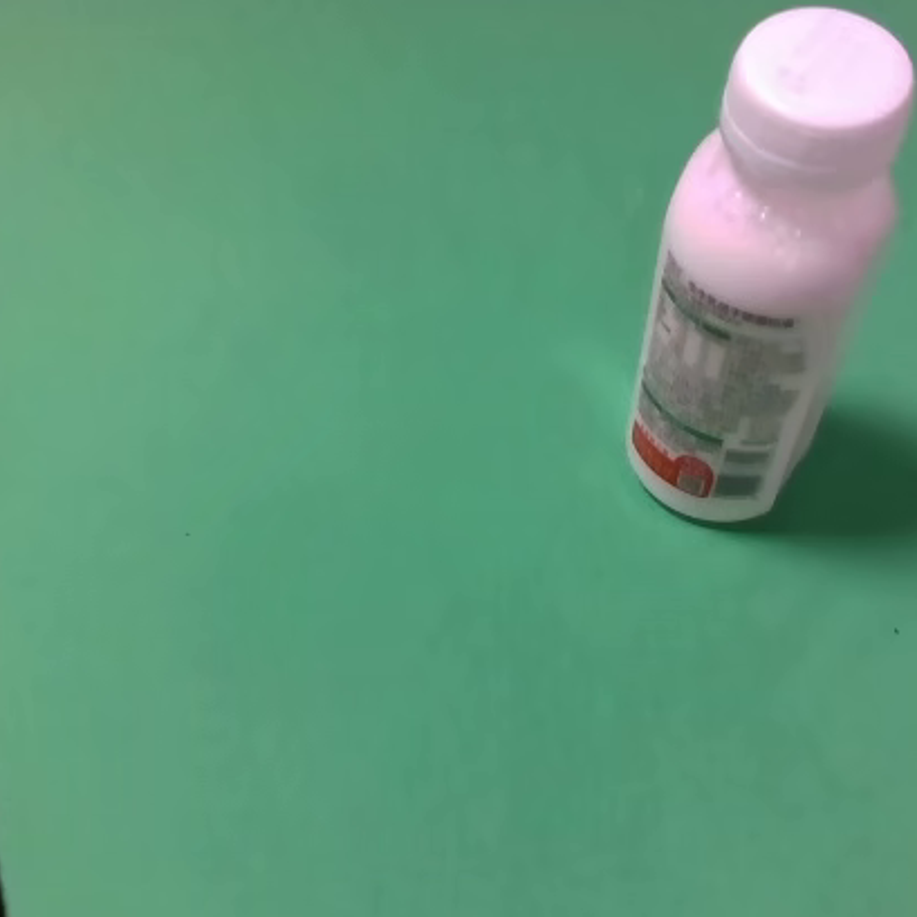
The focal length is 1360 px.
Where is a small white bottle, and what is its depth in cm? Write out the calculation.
Position in the image: (783, 202)
Opposite edges: (666, 225), (855, 297)
Size in the image = sqrt((855 - 666)**2 + (297 - 225)**2) = 202 px
Physical size ~ 4.4 cm
Depth = focal length * physical size / size in the image = 1360 * 4.4 / 202 = 29.6 cm
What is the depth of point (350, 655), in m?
0.36
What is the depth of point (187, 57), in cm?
51.5
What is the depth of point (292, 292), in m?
0.45
